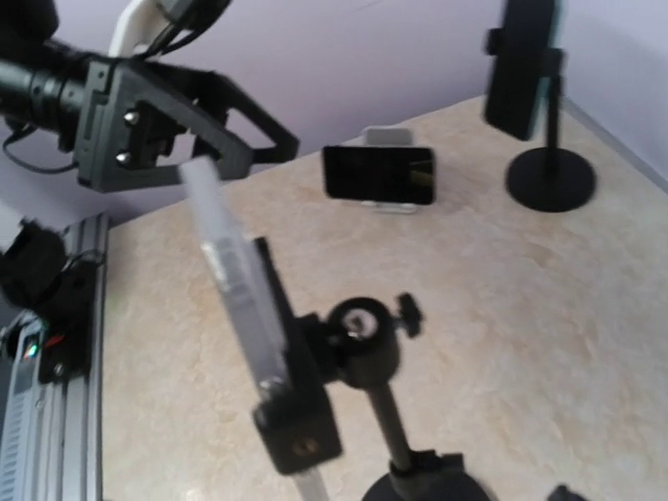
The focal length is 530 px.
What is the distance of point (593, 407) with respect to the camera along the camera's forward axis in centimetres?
42.8

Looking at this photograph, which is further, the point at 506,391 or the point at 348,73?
the point at 348,73

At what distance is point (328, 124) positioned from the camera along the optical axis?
2.709 ft

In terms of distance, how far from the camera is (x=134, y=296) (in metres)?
0.660

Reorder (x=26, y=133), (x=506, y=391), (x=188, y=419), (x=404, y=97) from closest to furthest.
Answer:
(x=26, y=133), (x=506, y=391), (x=188, y=419), (x=404, y=97)

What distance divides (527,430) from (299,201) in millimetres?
421

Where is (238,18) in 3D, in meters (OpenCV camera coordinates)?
(-0.122, -0.314, 0.679)

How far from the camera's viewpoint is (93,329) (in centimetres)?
63.0

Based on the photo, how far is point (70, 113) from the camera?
0.290 m

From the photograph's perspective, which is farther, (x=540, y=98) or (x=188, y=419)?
(x=188, y=419)

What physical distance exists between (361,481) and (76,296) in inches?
16.76

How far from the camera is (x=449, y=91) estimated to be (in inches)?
33.21

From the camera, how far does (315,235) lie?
0.664 m

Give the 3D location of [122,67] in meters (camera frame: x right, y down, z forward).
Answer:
(-0.098, -0.088, 0.237)

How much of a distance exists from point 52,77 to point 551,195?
53.4cm

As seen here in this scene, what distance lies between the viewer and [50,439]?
1.725 feet

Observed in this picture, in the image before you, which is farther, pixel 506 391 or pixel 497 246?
pixel 497 246

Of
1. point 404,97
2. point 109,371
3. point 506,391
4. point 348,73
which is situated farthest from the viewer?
point 404,97

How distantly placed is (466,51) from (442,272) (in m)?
0.421

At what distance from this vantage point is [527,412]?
44.1 centimetres

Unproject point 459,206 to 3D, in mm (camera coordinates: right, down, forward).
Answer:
(161, -55, 643)

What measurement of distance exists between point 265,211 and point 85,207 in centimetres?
31.5

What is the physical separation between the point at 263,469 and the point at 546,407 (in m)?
0.258
